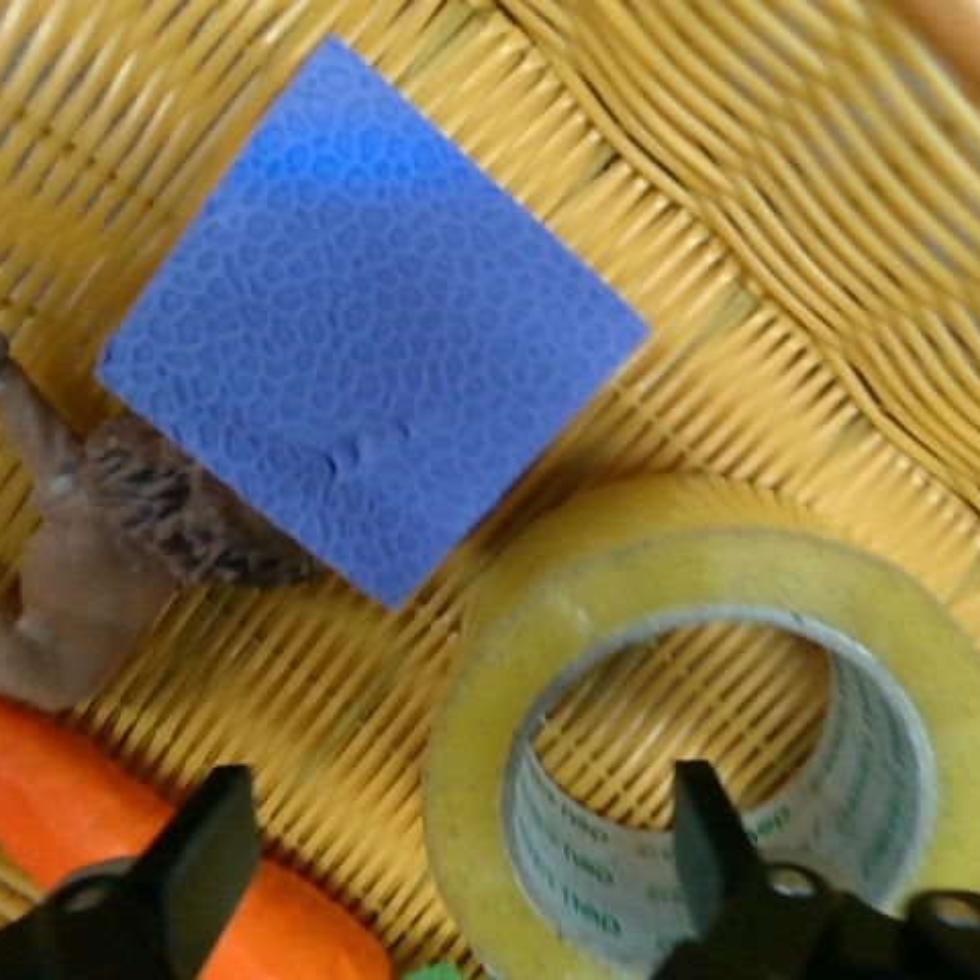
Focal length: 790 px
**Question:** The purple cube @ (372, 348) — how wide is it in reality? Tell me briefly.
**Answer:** Around 58mm, I'd say.

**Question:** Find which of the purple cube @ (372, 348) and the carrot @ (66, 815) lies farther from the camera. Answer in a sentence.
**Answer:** It's the carrot.

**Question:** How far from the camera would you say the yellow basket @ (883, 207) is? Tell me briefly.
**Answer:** Looks like 133mm.

